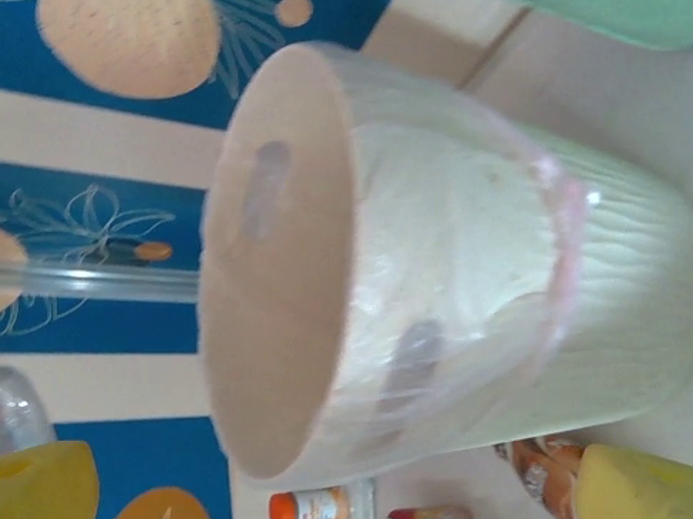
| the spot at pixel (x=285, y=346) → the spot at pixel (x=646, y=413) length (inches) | 11.2 |
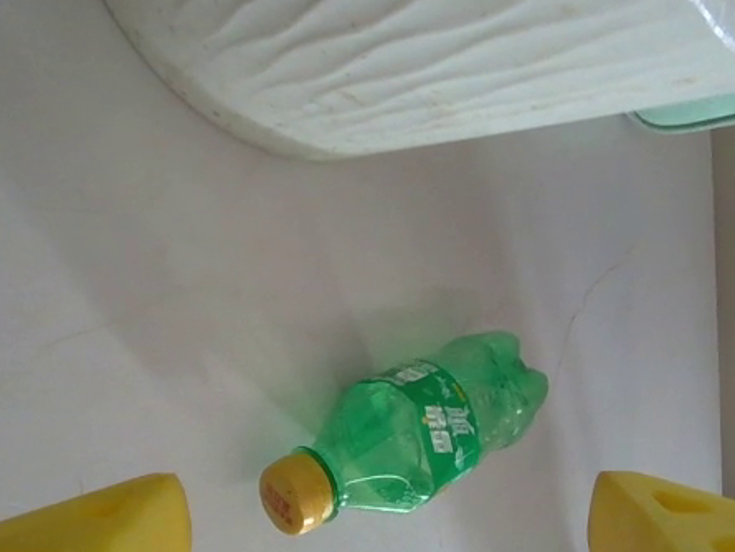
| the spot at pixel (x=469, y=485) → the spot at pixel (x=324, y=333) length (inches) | 5.6 |
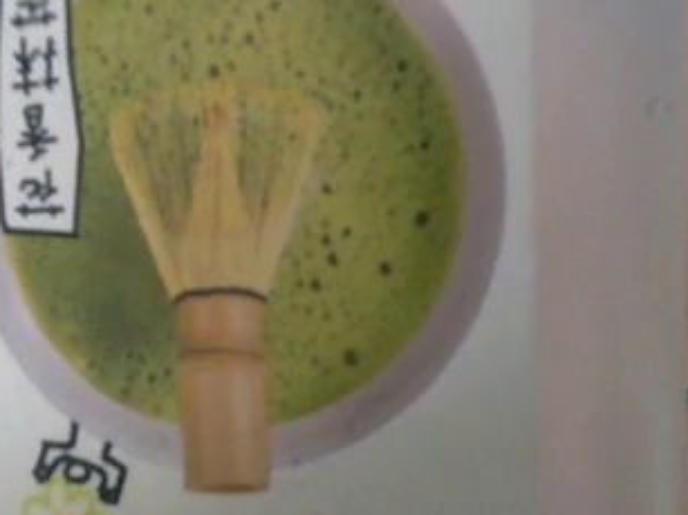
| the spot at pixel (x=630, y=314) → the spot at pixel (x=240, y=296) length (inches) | 1.0 |
